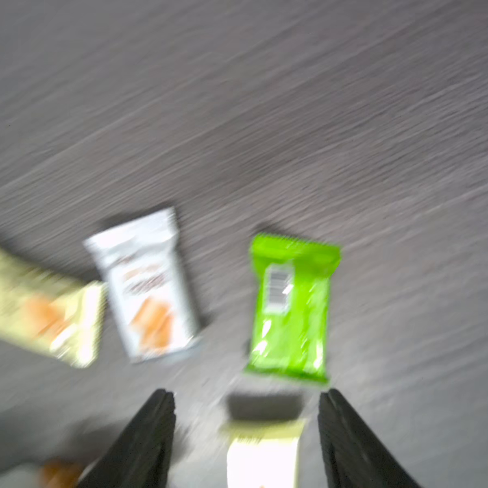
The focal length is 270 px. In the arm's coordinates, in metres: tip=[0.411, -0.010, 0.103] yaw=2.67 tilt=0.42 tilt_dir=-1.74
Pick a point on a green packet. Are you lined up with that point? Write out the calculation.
Green packet: pixel (294, 265)
Going straight down, the gripper lands at: (272, 325)
Error right in the picture ≈ 0.013 m
Error up in the picture ≈ 0.035 m
Picture right, in the arm's axes = (cos(yaw), sin(yaw)) = (cos(2.67), sin(2.67)) = (-0.891, 0.454)
Picture up, in the arm's axes = (-sin(yaw), cos(yaw)) = (-0.454, -0.891)
Move = error right × picture right + error up × picture up = 0.013 × (-0.891, 0.454) + 0.035 × (-0.454, -0.891) = (-0.027, -0.025) m
New position = tip + move = (0.411, -0.010) + (-0.027, -0.025) = (0.384, -0.035) m
Length of the move = √((-0.027)² + (-0.025)²) = 0.037 m
Lined up (within 0.02 m)? 0.037 ≥ 0.02, so no
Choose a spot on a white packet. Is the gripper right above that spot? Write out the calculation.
White packet: pixel (133, 249)
Going straight down, the gripper lands at: (272, 325)
Error right in the picture ≈ -0.088 m
Error up in the picture ≈ 0.041 m
Picture right, in the arm's axes = (cos(yaw), sin(yaw)) = (cos(2.67), sin(2.67)) = (-0.891, 0.454)
Picture up, in the arm's axes = (-sin(yaw), cos(yaw)) = (-0.454, -0.891)
Move = error right × picture right + error up × picture up = -0.088 × (-0.891, 0.454) + 0.041 × (-0.454, -0.891) = (0.060, -0.076) m
New position = tip + move = (0.411, -0.010) + (0.060, -0.076) = (0.471, -0.086) m
Length of the move = √(0.060² + (-0.076)²) = 0.097 m
Lined up (within 0.02 m)? 0.097 ≥ 0.02, so no
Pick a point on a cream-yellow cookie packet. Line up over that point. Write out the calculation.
Cream-yellow cookie packet: pixel (22, 303)
Going straight down, the gripper lands at: (272, 325)
Error right in the picture ≈ -0.165 m
Error up in the picture ≈ 0.007 m
Picture right, in the arm's axes = (cos(yaw), sin(yaw)) = (cos(2.67), sin(2.67)) = (-0.891, 0.454)
Picture up, in the arm's axes = (-sin(yaw), cos(yaw)) = (-0.454, -0.891)
Move = error right × picture right + error up × picture up = -0.165 × (-0.891, 0.454) + 0.007 × (-0.454, -0.891) = (0.144, -0.081) m
New position = tip + move = (0.411, -0.010) + (0.144, -0.081) = (0.555, -0.091) m
Length of the move = √(0.144² + (-0.081)²) = 0.165 m
Already lined up (within 0.02 m)? 0.165 ≥ 0.02, so no
